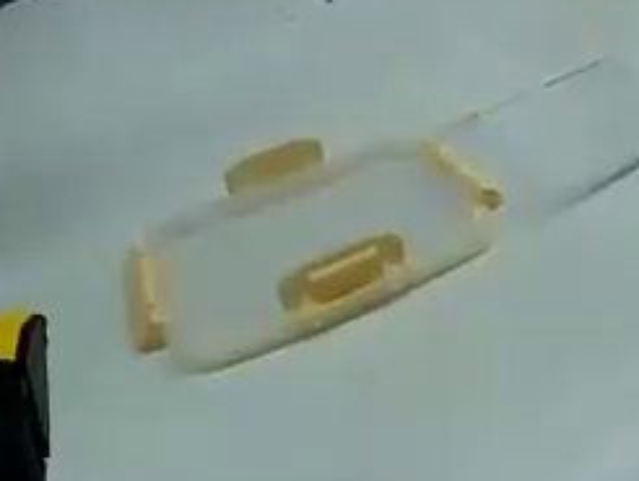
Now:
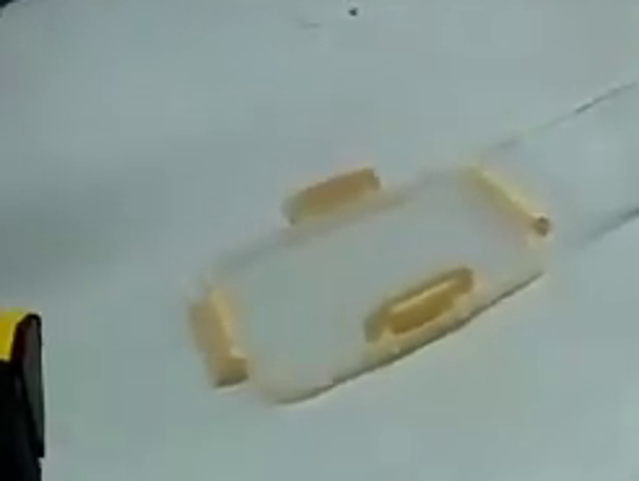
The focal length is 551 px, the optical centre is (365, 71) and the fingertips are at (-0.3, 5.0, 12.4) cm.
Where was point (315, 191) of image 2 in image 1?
[256, 160]
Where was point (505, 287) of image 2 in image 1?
[450, 260]
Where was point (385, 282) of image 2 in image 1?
[310, 249]
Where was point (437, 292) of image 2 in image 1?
[359, 259]
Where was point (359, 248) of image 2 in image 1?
[298, 219]
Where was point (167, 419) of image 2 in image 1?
[86, 385]
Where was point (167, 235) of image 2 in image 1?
[114, 208]
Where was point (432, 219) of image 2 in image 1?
[379, 192]
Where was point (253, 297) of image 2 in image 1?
[181, 265]
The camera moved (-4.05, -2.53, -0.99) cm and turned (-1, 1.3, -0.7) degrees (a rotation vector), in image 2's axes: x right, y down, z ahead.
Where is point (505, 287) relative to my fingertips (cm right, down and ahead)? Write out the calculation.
Match in image 1: (450, 260)
Lens distortion: too large to triangulate
Estimated depth ≈ 26.8 cm
Right of the camera ≈ 7.3 cm
Down from the camera ≈ 11.4 cm
Offset = (right, down, depth) - fingertips = (7.3, 11.4, 26.8) - (-0.3, 5.0, 12.4) = (7.6, 6.4, 14.4) cm
Between the fingers? no
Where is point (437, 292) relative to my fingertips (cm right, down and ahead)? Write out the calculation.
Match in image 1: (359, 259)
Lens distortion: significant, but it mostly cancels in the depth
Without the rotation = (359, 259) rotated by (1, -1.3, 0.7) degrees = (344, 248)
Shift in x = 344 - 437 = -93 px
Pixels from centre = 344 - 365 = -21 px
Depth = (focal length * move right - pixels from centre * move ahead) / shift = (551 * (-4.05) - (-21) * (-0.99)) / (-93) = (-2231.55 - 20.79) / (-93) = -2252.34 / (-93) = 24.2 cm
Right of the camera ≈ 3.4 cm
Down from the camera ≈ 10.4 cm
Offset = (right, down, depth) - fingertips = (3.4, 10.4, 24.2) - (-0.3, 5.0, 12.4) = (3.7, 5.4, 11.8) cm
Between the fingers? no
